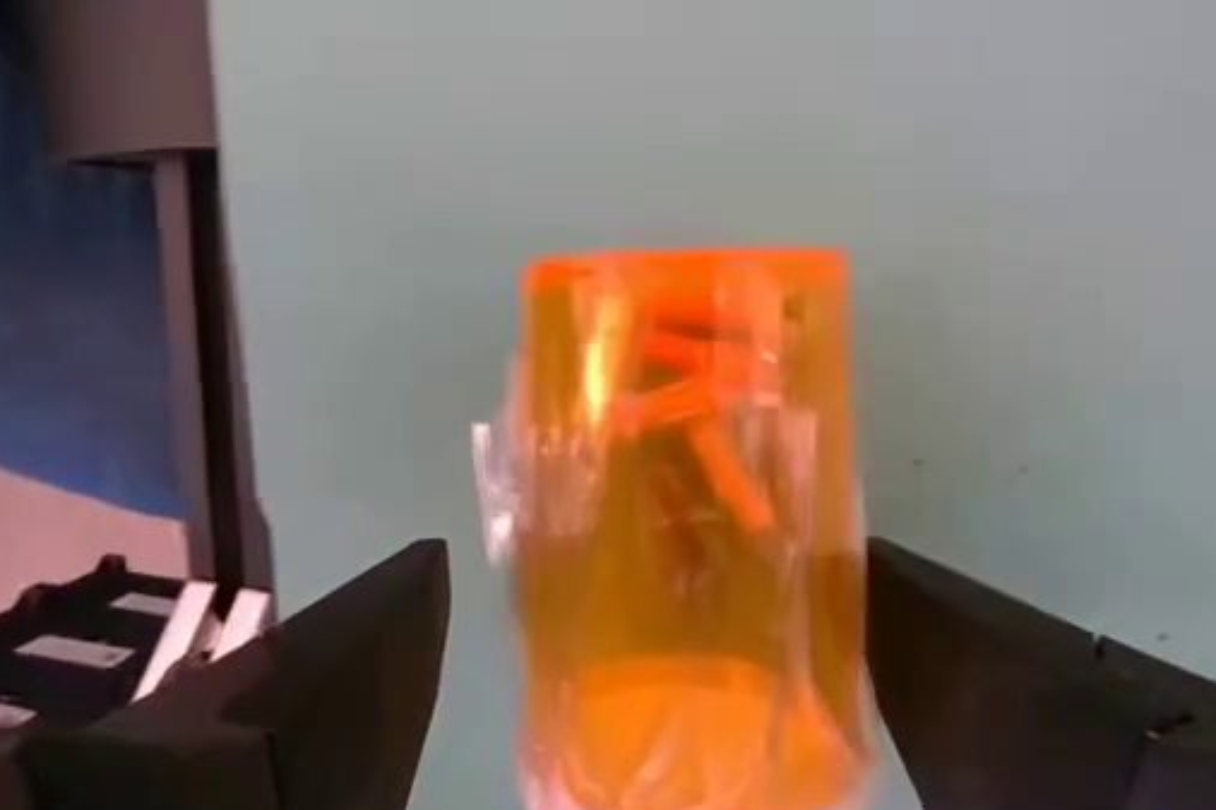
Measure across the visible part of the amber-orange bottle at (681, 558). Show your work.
Physical span ≈ 4.4 cm
Opposite edges: (503, 566), (863, 551)
Apparent span = √((863 - 503)² + (566 - 551)²) = 360 px
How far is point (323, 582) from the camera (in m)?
0.127
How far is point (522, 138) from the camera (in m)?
0.104
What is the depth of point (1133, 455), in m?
0.094
